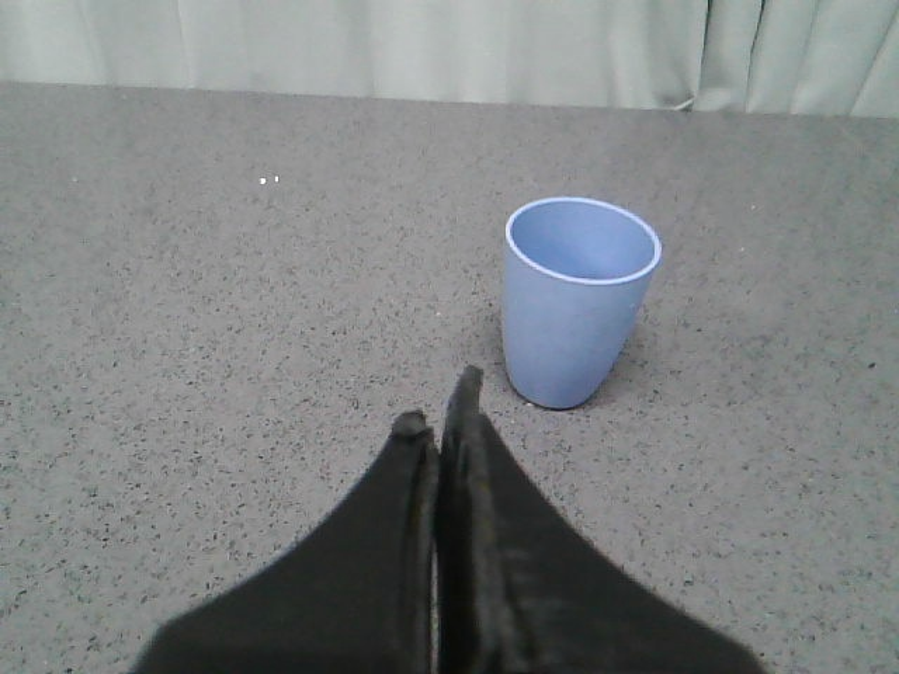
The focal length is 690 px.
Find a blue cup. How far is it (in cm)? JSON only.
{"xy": [582, 256], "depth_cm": 40.2}
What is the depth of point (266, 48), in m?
0.69
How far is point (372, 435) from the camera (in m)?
0.38
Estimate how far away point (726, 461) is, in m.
0.38
